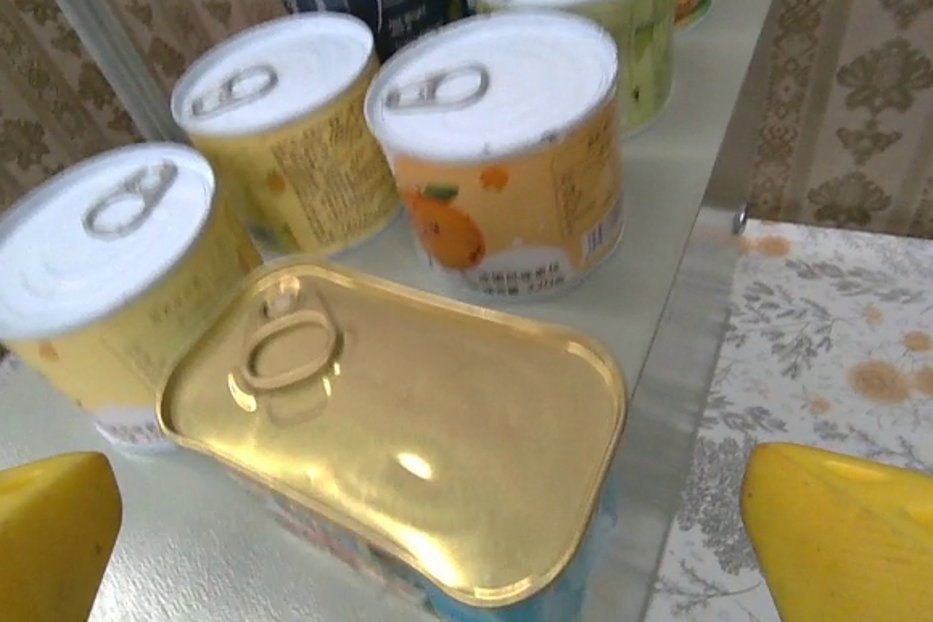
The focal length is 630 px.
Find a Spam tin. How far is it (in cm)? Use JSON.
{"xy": [430, 436], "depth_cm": 12.2}
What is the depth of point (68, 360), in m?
0.160
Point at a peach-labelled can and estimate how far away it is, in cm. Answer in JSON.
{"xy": [491, 114], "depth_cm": 17.4}
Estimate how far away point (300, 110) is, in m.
0.197
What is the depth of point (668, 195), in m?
0.218
